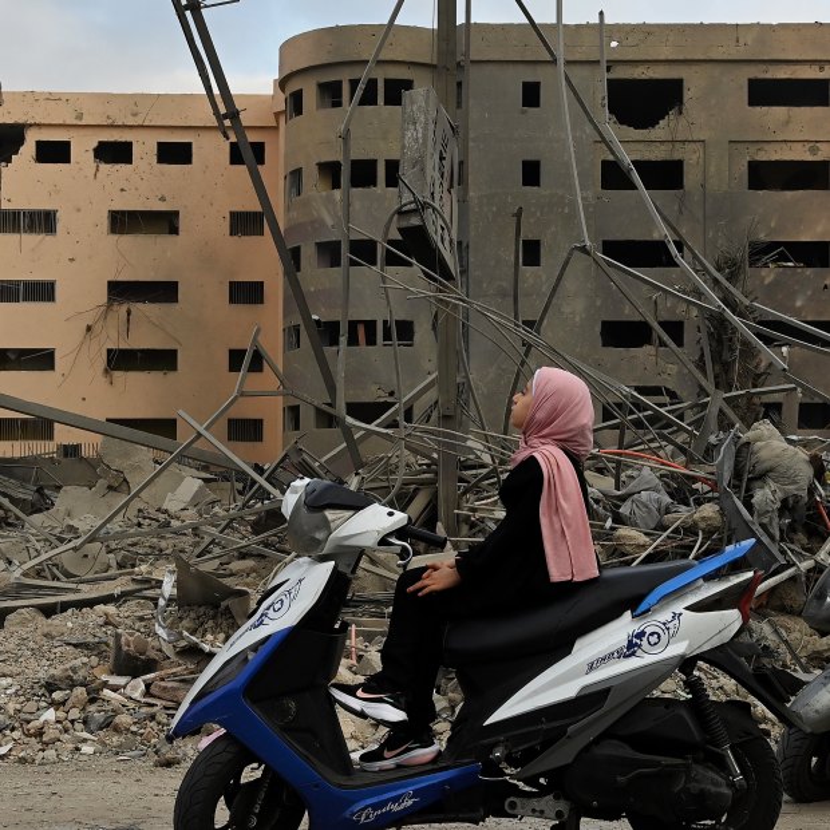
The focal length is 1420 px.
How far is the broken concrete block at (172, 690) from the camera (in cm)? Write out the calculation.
Endpoints: (148, 689), (188, 692)
Real size ≈ 22.6 cm
Size in the image = √((188 − 148)² + (692 − 689)²) = 40 px
Depth = focal length × real size / size in the image = 1420 × 22.6 / 40 = 802.3 cm
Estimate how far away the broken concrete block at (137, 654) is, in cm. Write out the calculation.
Endpoints: (110, 662), (159, 662)
Real size ≈ 29.3 cm
Size in the image = 159 − 110 = 49 px
Depth = focal length × real size / size in the image = 1420 × 29.3 / 49 = 849.1 cm
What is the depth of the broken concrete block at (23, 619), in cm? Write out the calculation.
Endpoints: (2, 622), (45, 617)
Real size ≈ 29.7 cm
Size in the image = √((45 − 2)² + (622 − 617)²) = 43 px
Depth = focal length × real size / size in the image = 1420 × 29.7 / 43 = 980.8 cm
